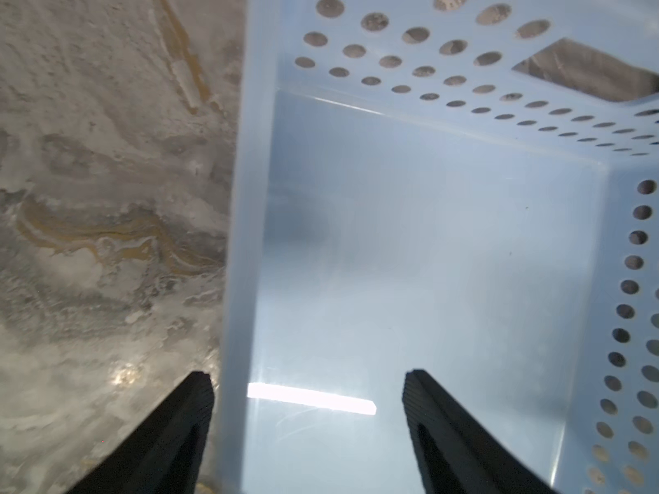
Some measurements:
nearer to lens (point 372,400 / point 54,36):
point 54,36
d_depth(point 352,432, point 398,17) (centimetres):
8.1
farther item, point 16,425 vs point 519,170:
point 519,170
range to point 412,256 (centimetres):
15.7
